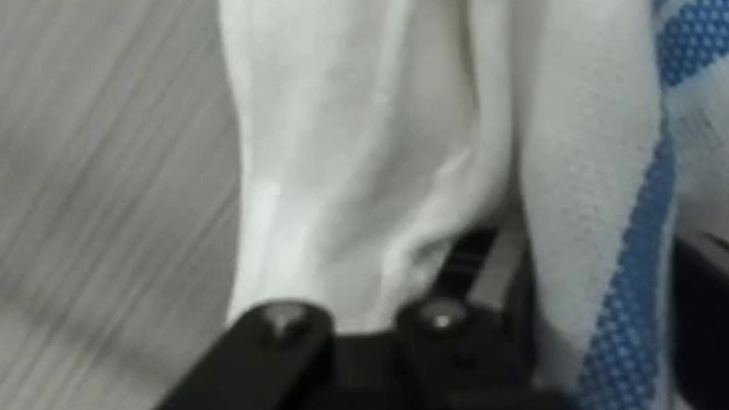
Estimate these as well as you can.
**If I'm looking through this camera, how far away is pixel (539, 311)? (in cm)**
12.8

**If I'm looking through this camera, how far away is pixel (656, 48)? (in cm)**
13.8

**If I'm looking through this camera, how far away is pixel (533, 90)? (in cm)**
13.6

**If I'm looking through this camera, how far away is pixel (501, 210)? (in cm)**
14.7

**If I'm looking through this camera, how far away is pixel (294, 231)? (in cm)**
15.0

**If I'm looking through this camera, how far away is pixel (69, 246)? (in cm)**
17.5

